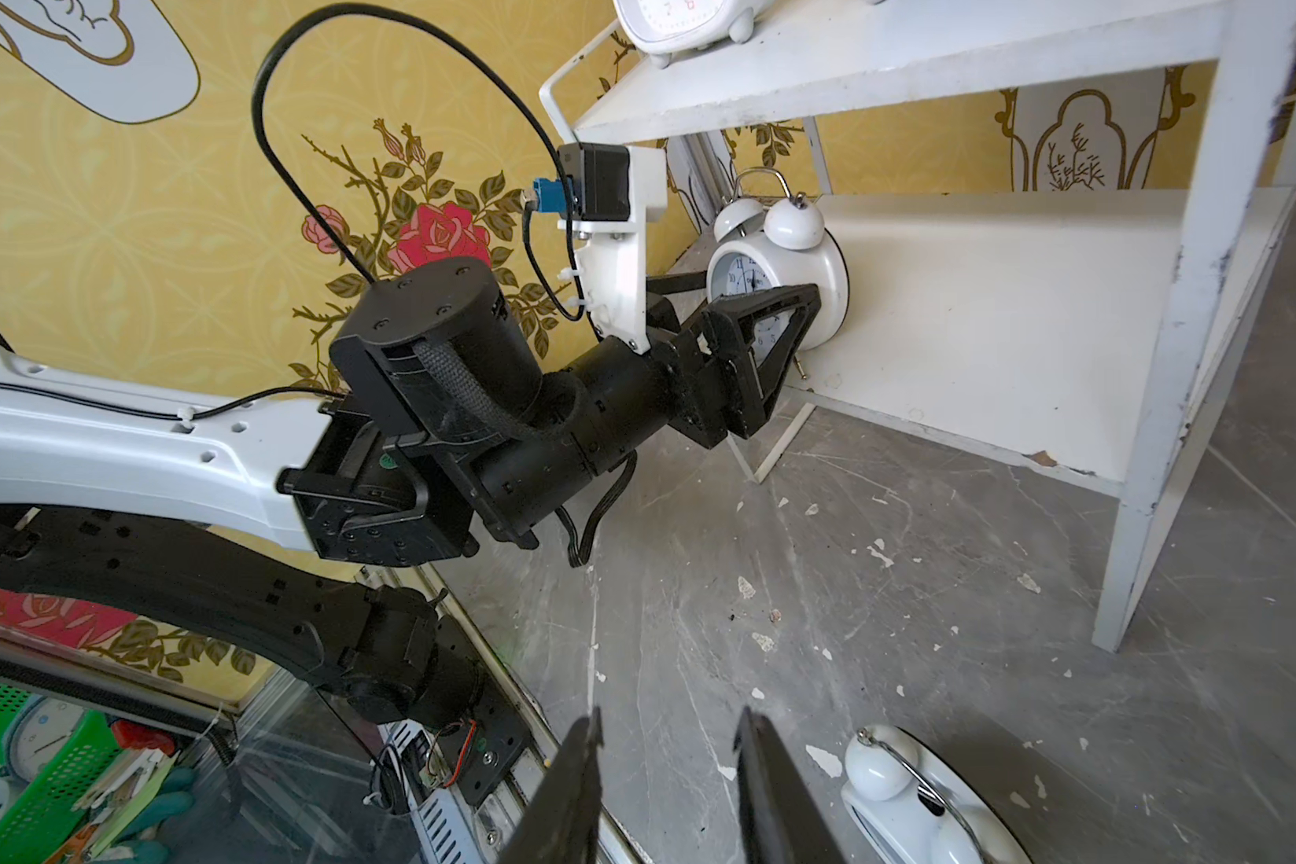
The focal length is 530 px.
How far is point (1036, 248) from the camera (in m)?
0.332
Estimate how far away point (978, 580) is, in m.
0.385
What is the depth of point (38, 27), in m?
0.441
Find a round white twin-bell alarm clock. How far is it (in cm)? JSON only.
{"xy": [776, 249], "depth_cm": 31.2}
